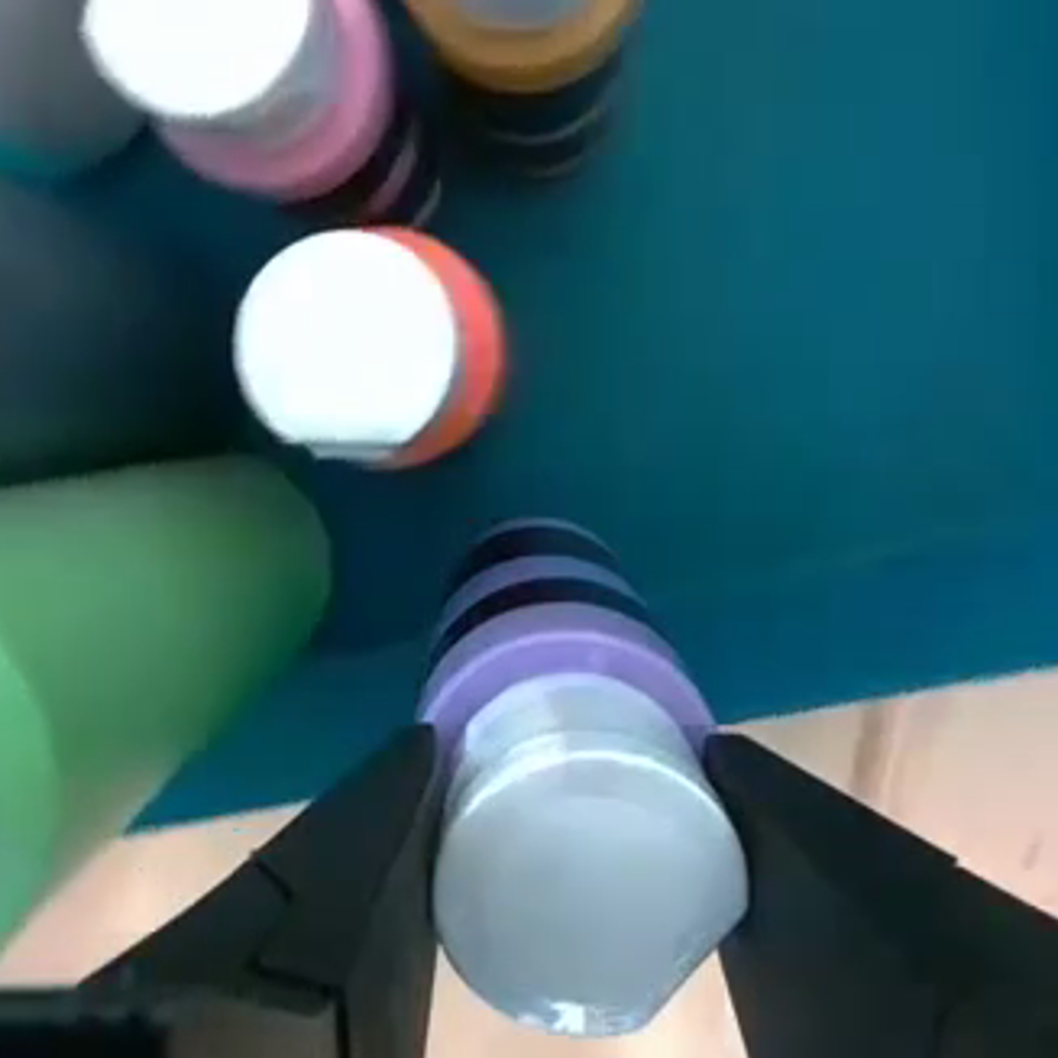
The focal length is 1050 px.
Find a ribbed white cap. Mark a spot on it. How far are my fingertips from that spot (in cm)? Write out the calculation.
Where the fingertips would meet: at (572, 775), depth ≈ 11.0 cm
Ribbed white cap: at (347, 325), depth ≈ 12.3 cm
Ahead = object depth - fingertip depth = 12.3 - 11.0 = 1.3 cm
Right of the fingertips ≈ -2.5 cm
Down from the fingertips ≈ -5.0 cm
Straight-line distance = √(ahead² + right² + down²) = √(1.3² + (-2.5)² + (-5.0)²) = 5.7 cm
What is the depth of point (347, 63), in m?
0.133
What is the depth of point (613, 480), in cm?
22.5
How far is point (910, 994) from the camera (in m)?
0.063
